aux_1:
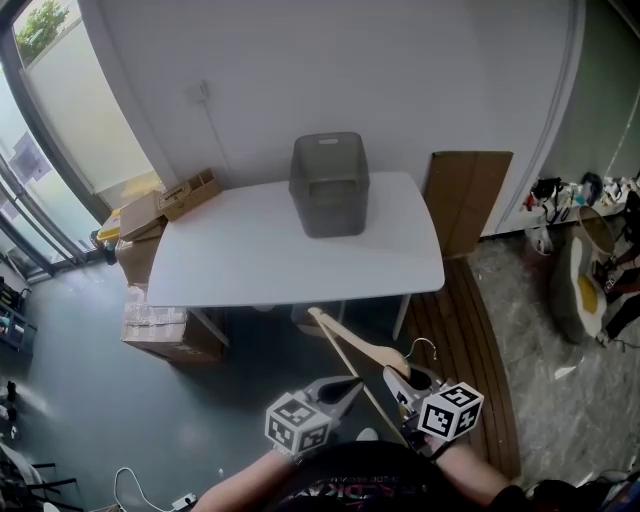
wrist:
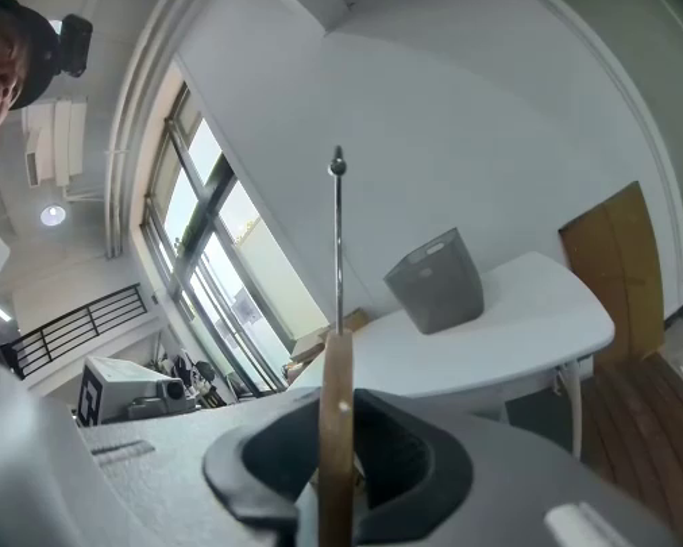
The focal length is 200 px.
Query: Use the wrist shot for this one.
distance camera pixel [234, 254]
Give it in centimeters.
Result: 216 cm
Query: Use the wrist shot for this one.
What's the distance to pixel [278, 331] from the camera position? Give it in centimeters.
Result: 214 cm
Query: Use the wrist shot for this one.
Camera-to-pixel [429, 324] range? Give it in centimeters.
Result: 62 cm
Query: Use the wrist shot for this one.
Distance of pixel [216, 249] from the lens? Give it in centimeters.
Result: 237 cm
